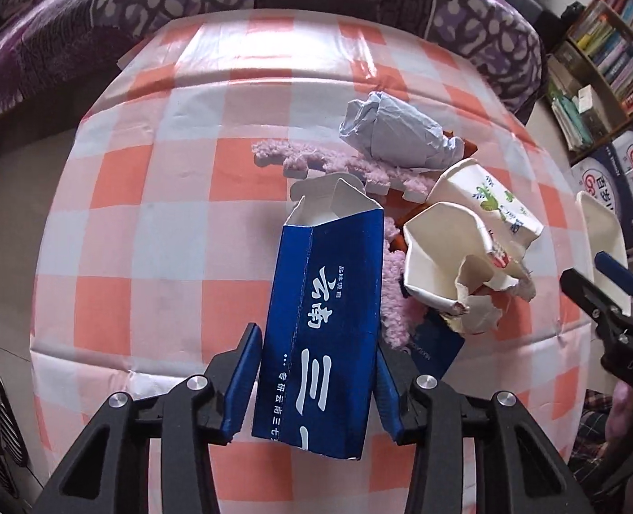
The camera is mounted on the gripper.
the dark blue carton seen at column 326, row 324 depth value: 10.9 centimeters
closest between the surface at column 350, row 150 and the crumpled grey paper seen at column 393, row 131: the crumpled grey paper seen at column 393, row 131
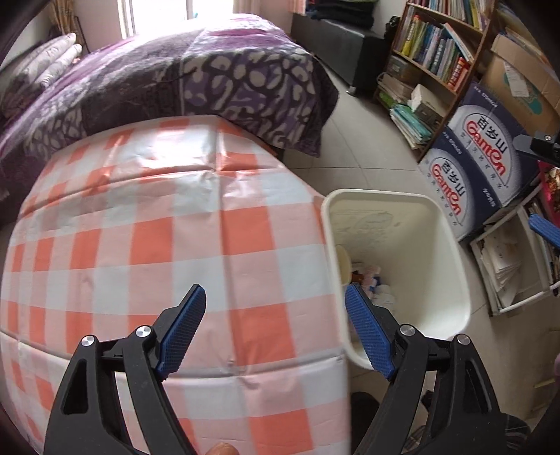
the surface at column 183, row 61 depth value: 30.2 centimeters
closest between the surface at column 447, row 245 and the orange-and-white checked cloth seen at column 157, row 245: the orange-and-white checked cloth seen at column 157, row 245
